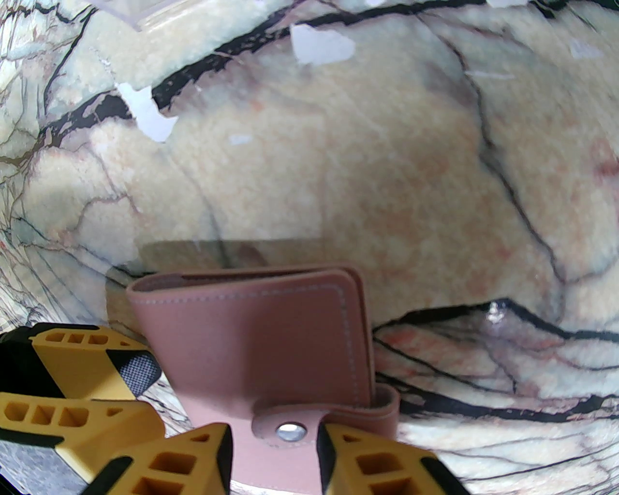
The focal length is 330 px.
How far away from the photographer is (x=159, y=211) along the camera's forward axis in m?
0.10

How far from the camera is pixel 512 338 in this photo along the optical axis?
0.225 ft

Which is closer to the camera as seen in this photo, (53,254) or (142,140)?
(142,140)

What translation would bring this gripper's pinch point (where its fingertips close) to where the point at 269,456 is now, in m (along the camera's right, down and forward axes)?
(-0.006, 0.027, 0.012)

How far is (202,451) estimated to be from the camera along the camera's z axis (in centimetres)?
6.6

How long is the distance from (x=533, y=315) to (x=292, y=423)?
76mm

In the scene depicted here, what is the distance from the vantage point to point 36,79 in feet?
0.35

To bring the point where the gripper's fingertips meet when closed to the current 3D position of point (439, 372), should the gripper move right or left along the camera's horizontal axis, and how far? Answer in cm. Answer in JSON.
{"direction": "right", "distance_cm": 4.4}

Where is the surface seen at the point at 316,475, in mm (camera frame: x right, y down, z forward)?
(14, 87, 102)

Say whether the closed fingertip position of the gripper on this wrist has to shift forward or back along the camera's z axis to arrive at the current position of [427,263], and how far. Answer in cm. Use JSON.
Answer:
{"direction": "back", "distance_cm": 1.7}

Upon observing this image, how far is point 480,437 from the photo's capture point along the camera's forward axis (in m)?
0.08

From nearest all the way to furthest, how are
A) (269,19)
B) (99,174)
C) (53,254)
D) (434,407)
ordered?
1. (269,19)
2. (434,407)
3. (99,174)
4. (53,254)

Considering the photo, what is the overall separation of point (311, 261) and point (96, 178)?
3.47 inches

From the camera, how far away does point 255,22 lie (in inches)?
2.60

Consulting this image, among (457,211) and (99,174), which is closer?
(457,211)

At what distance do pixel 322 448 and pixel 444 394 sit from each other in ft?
0.13

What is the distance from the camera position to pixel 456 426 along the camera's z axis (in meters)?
0.09

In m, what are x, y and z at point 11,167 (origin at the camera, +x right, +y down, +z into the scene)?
(-0.170, -0.052, 0.143)

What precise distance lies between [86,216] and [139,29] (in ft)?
0.26

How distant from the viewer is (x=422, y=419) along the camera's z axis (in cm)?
9.0

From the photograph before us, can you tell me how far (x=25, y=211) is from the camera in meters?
0.15

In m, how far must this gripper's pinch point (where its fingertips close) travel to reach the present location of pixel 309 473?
0.04

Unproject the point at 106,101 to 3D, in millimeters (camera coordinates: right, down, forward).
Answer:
(-62, -53, 94)

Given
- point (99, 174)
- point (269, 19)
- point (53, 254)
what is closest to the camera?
point (269, 19)

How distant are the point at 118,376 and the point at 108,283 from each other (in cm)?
4.3

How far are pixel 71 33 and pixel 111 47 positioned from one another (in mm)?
37

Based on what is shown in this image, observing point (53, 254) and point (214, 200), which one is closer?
point (214, 200)
